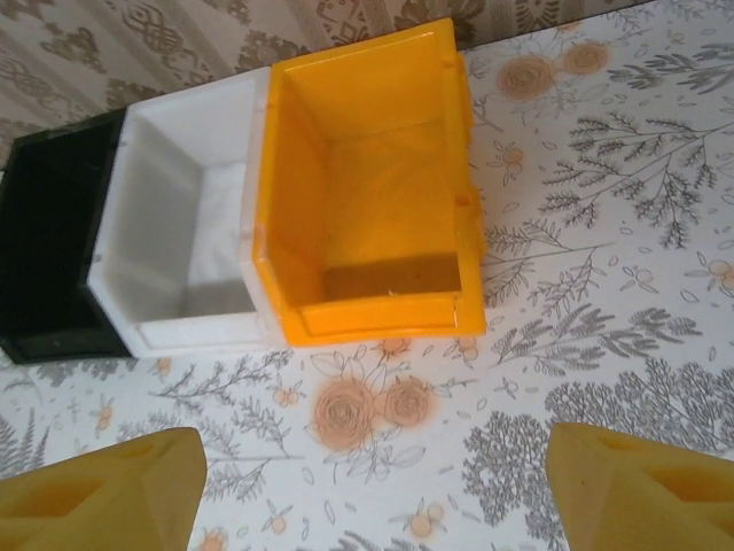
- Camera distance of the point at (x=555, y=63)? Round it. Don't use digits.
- Thirty-two centimetres
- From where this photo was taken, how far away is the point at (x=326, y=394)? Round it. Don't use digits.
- Twenty-nine centimetres
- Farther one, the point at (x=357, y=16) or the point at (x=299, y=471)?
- The point at (x=357, y=16)
